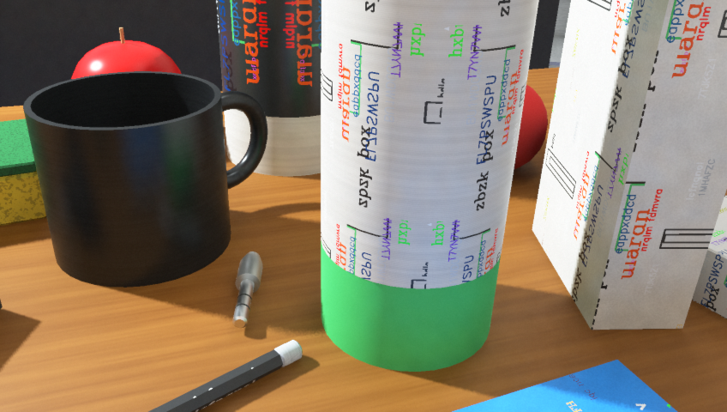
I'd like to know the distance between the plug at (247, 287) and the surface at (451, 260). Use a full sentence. The straight-line distance between the plug at (247, 287) and the surface at (451, 260) is 4.0 inches.
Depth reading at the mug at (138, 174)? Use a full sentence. Seen from the camera, the mug at (138, 174) lies at a depth of 11.2 inches.
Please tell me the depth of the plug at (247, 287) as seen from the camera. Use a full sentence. Measured from the camera, the plug at (247, 287) is 11.7 inches away.
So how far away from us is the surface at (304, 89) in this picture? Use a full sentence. The depth of the surface at (304, 89) is 15.8 inches.
